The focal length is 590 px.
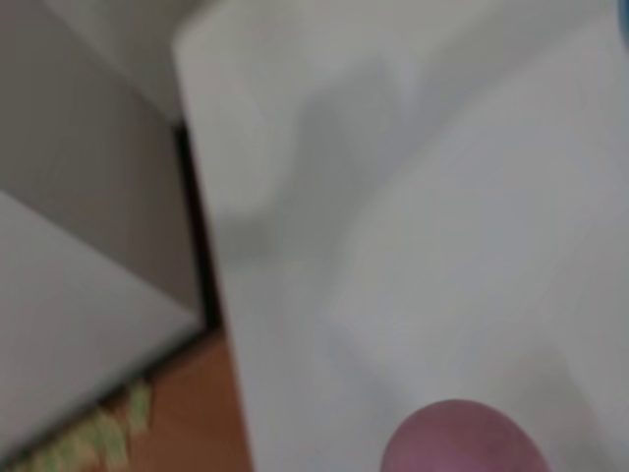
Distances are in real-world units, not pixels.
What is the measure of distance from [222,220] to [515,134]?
249 mm

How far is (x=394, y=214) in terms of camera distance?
1.320ft

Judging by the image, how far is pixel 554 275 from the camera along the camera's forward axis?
314mm

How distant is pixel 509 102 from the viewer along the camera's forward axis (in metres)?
0.371

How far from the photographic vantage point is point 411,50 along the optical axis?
430mm

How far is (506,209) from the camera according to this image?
0.353m

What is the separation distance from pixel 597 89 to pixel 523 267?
110 mm

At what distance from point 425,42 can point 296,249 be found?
0.574 ft

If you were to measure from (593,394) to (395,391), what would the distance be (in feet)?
0.347

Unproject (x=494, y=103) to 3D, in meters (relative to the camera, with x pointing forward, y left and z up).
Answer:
(0.377, -0.109, 0.084)

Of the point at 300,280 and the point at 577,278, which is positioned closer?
the point at 577,278

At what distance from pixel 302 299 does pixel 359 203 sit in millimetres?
80

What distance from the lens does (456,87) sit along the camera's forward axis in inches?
15.66

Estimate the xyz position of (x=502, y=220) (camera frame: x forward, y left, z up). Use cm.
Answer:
(35.2, -10.7, 1.0)

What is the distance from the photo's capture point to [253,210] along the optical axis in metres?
0.486

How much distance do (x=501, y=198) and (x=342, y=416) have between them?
161mm

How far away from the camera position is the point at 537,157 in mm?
351

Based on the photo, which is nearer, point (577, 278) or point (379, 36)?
point (577, 278)

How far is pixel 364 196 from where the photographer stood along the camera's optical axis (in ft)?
1.384

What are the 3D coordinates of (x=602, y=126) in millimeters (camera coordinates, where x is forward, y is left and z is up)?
(330, -155, 61)

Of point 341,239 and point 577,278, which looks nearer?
point 577,278
